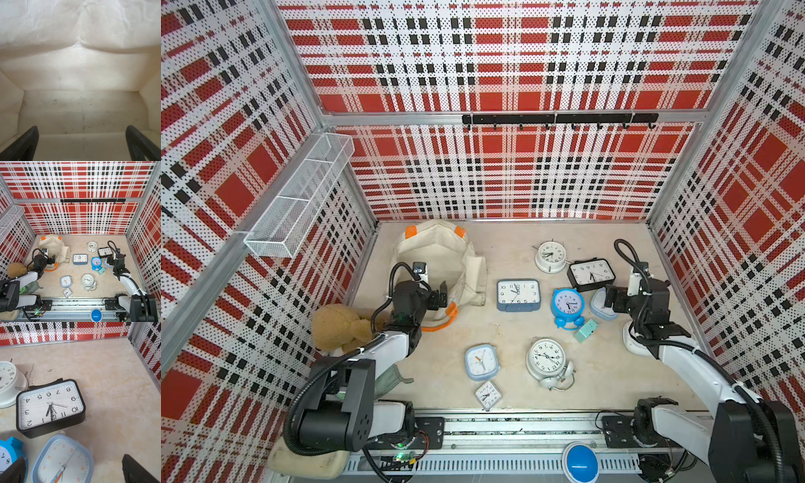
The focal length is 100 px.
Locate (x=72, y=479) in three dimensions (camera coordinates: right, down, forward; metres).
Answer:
(-0.014, 0.113, 0.163)

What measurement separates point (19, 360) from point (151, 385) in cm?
42.8

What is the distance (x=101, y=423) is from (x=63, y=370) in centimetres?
19.6

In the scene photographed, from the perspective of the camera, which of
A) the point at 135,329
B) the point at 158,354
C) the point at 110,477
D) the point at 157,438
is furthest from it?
the point at 135,329

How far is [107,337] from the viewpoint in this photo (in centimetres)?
46.7

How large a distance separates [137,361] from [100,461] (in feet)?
1.038

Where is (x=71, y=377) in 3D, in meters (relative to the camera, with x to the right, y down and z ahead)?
(-0.030, -0.071, 0.320)

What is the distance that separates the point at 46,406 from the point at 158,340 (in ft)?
1.365

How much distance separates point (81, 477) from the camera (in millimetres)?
163

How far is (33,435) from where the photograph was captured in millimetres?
217

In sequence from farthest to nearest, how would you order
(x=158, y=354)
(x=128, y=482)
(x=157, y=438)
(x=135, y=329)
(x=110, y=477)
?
(x=135, y=329) → (x=158, y=354) → (x=157, y=438) → (x=110, y=477) → (x=128, y=482)

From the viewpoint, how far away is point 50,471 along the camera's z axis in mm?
168

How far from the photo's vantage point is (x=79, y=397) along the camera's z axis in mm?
237

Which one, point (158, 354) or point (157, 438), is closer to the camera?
point (157, 438)

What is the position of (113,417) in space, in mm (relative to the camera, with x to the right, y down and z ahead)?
(76, 34, 256)

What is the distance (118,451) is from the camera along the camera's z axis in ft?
0.716

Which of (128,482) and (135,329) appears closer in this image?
(128,482)

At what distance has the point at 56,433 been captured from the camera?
23.1 centimetres

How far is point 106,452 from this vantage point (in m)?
0.216

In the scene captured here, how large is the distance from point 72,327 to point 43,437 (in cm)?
41.7

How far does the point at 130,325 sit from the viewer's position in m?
0.447

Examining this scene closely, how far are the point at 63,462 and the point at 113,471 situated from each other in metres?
0.095

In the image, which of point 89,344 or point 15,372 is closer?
point 15,372
